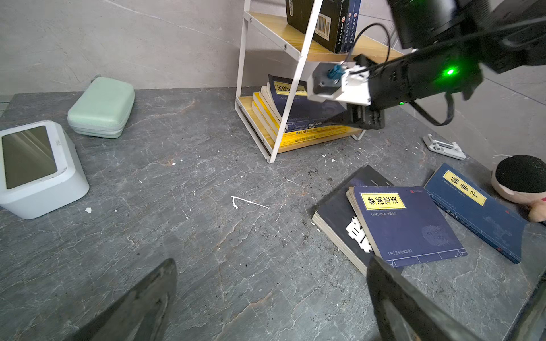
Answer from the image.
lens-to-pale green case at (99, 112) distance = 34.3 centimetres
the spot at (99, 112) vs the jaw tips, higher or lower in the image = higher
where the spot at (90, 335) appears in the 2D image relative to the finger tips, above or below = below
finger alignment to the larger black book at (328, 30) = 8.8 centimetres right / 12.5 centimetres up
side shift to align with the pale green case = 30.7 centimetres left
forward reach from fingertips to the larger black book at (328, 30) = 27.7 centimetres
